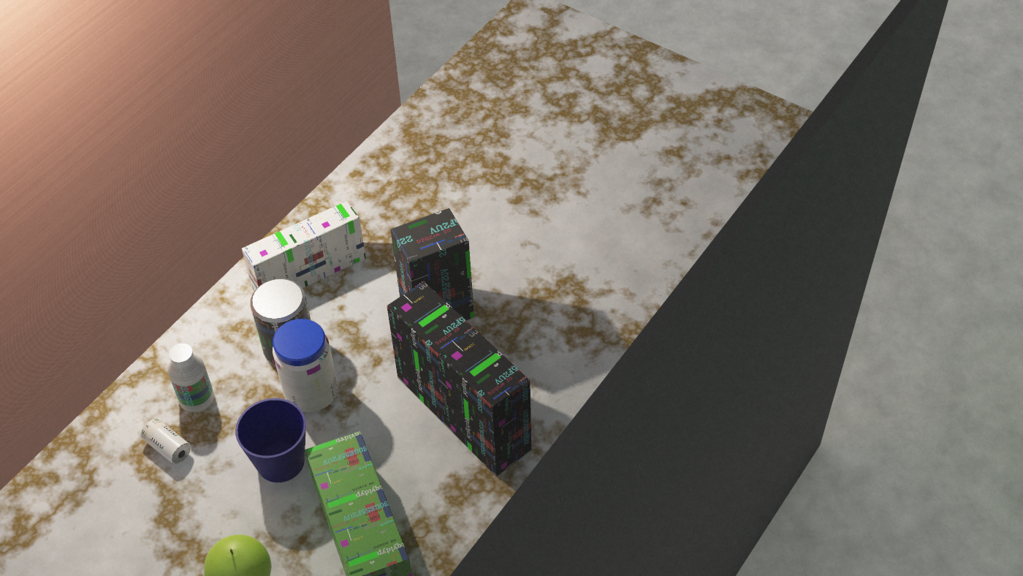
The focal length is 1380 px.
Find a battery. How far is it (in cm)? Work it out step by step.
Location: (166, 441)
Endpoints: (145, 425), (185, 457)
Size in pixels = √((185 − 145)² + (457 − 425)²) = 51 px
True size ≈ 6.9 cm
Depth = focal length × true size / size in pixels = 1380 × 6.9 / 51 = 186.7 cm
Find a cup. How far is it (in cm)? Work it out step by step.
Location: (273, 437)
Endpoints: (270, 398), (270, 481)
Size in pixels = 481 − 398 = 83 px
True size ≈ 10.5 cm
Depth = focal length × true size / size in pixels = 1380 × 10.5 / 83 = 174.6 cm
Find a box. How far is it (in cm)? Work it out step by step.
Location: (435, 259)
Endpoints: (396, 272), (470, 262)
Size in pixels = √((470 − 396)² + (272 − 262)²) = 75 px
True size ≈ 10.2 cm
Depth = focal length × true size / size in pixels = 1380 × 10.2 / 75 = 187.7 cm
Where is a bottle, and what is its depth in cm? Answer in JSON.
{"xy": [189, 379], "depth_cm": 180.5}
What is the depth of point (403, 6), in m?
3.703
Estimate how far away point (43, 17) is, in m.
1.940
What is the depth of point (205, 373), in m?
1.830
